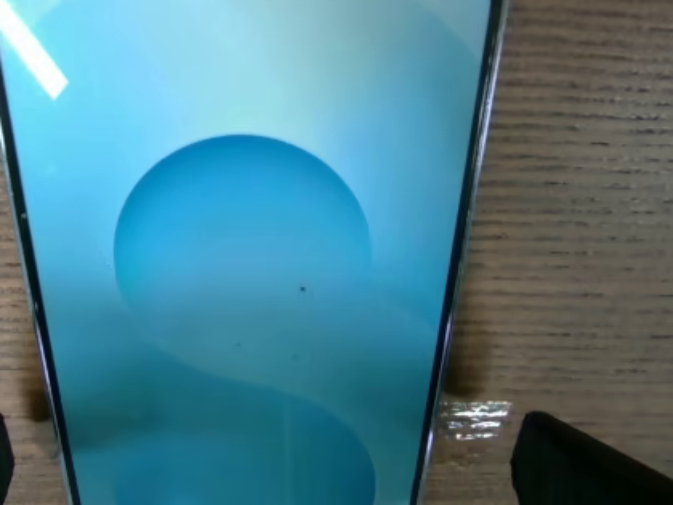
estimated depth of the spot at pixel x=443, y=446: 4.6 inches
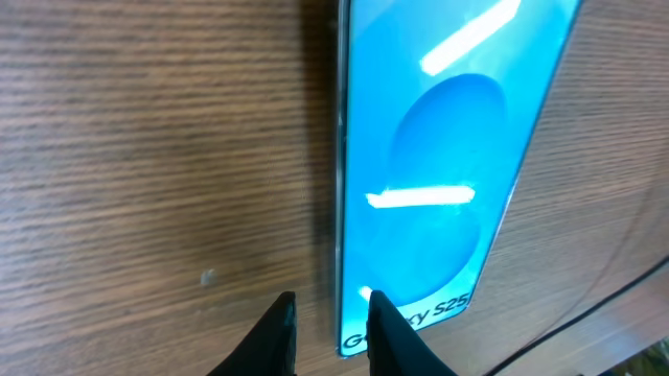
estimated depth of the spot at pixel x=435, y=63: 3.2 inches
